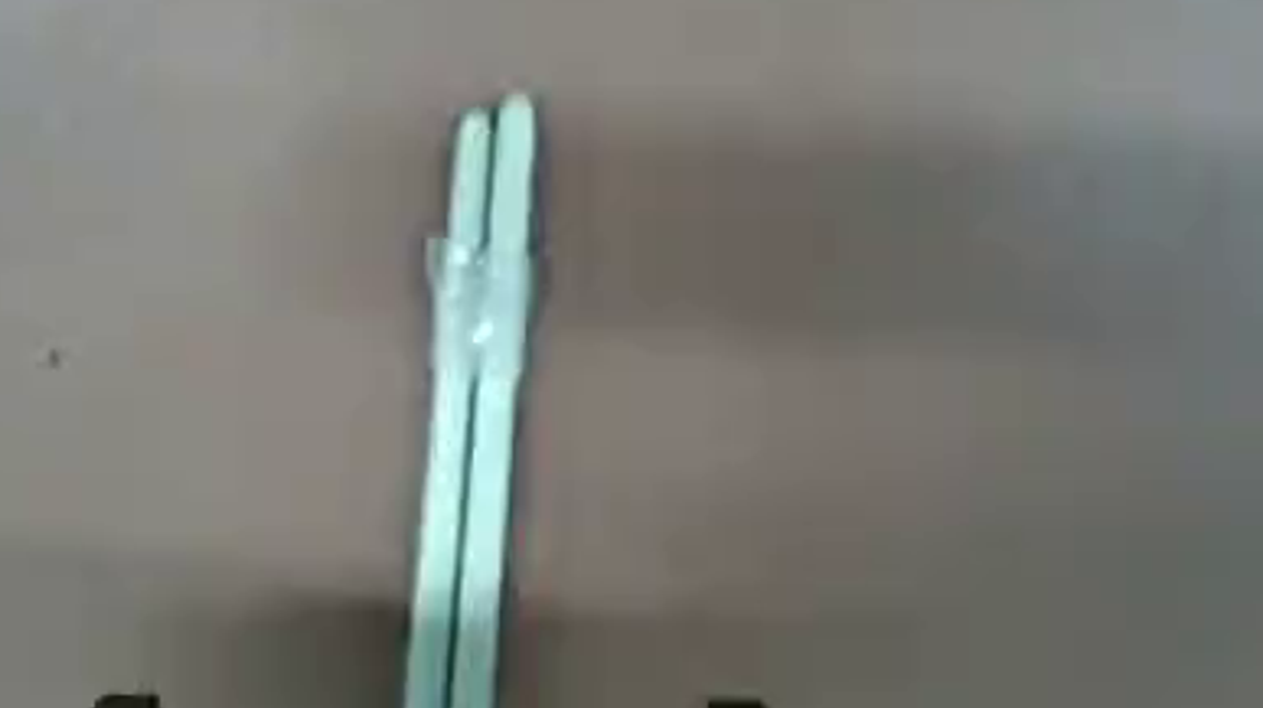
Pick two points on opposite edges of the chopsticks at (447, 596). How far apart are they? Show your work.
Real size ≈ 1.4 cm
Edges: (411, 594), (506, 601)
Apparent size = √((506 − 411)² + (601 − 594)²) = 95 px
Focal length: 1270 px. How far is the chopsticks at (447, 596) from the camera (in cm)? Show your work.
Depth = focal length × real size ÷ apparent size = 1270 × 1.4 ÷ 95 = 18.7 cm
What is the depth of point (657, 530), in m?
0.193
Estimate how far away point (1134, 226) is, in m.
0.185
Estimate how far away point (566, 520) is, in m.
0.193
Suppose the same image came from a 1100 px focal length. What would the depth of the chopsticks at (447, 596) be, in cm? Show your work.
Depth = focal length × real size ÷ apparent size = 1100 × 1.4 ÷ 95 = 16.2 cm
